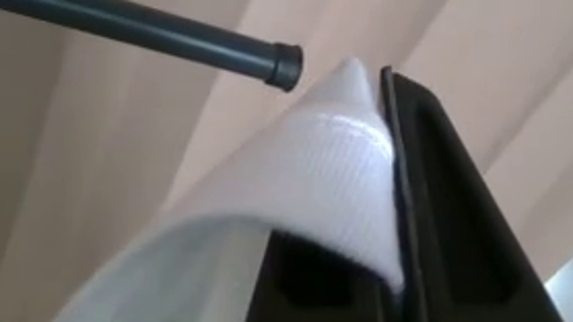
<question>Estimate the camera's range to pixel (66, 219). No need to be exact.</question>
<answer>83 centimeters</answer>
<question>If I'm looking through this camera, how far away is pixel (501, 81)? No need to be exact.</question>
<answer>69 centimeters</answer>
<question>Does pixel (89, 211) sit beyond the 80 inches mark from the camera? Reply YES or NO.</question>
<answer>NO</answer>
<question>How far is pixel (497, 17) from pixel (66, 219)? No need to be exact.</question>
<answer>55 centimeters</answer>
